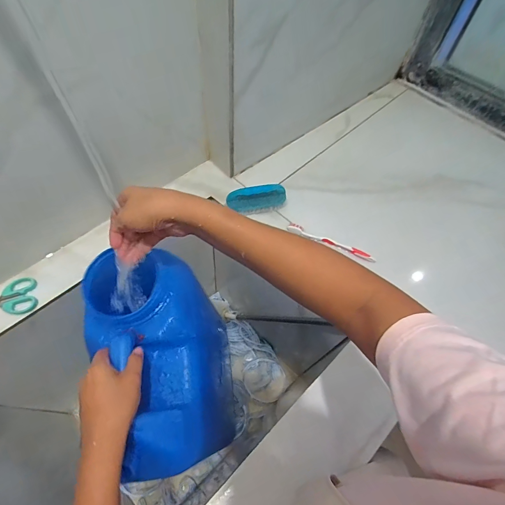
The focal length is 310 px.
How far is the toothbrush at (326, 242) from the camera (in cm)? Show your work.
Edges: (288, 225), (374, 260)
Physical span across the line of sight ~ 18.4 cm
Span in pixels = sqrt((374 - 288)**2 + (260 - 225)**2) = 93 px
Depth = focal length * physical span / span in pixels = 310 * 18.4 / 93 = 61.3 cm
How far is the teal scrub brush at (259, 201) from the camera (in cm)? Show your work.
Edges: (226, 204), (286, 194)
Physical span across the line of sight ~ 12.5 cm
Span in pixels = sqrt((286 - 226)**2 + (204 - 194)**2) = 61 px
Depth = focal length * physical span / span in pixels = 310 * 12.5 / 61 = 63.5 cm
